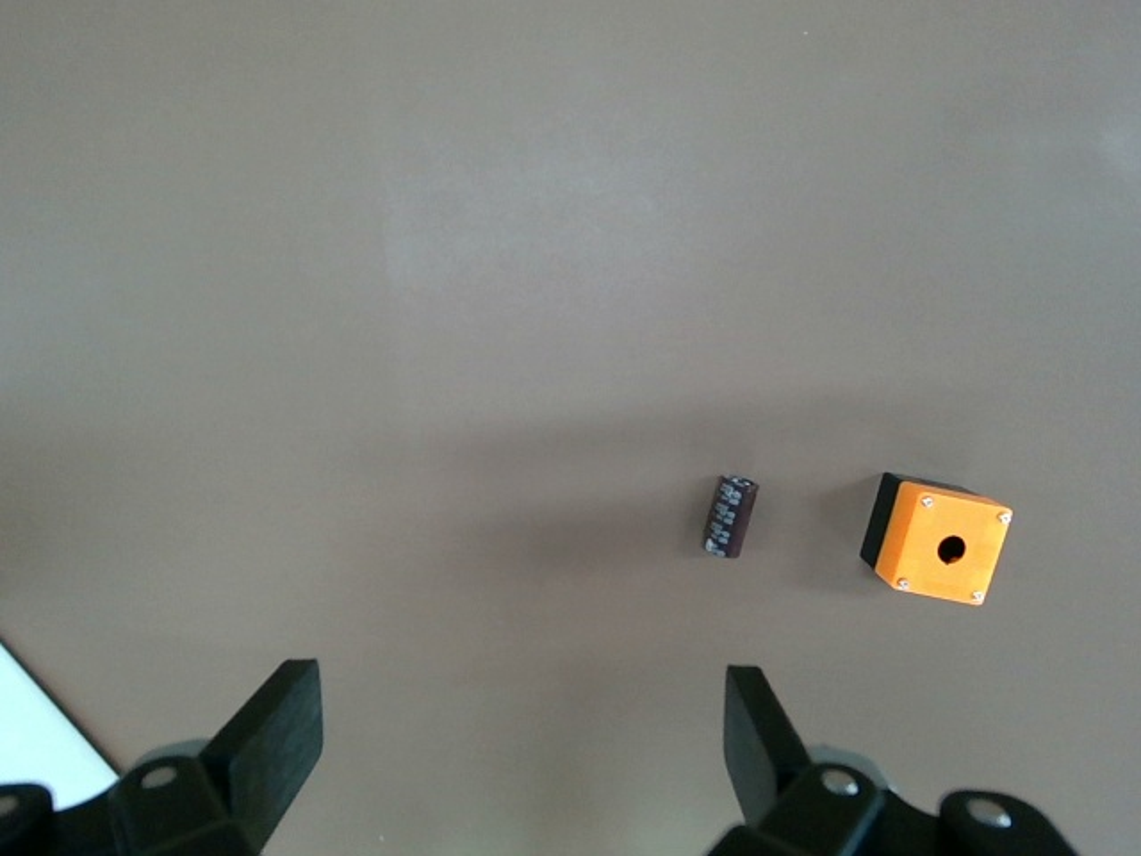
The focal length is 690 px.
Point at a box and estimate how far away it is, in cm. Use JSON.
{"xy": [936, 541], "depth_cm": 51.1}
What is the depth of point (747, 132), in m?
0.517
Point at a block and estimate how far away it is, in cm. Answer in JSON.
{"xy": [730, 514], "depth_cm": 54.7}
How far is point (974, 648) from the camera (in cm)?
59.6
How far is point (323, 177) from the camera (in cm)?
52.2
